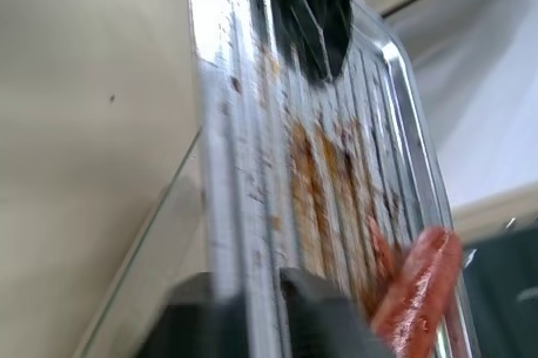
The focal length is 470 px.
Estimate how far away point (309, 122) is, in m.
0.15
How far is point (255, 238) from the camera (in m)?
0.10
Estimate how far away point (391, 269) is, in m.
0.17
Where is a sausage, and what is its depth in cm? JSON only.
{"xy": [417, 296], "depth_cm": 14.0}
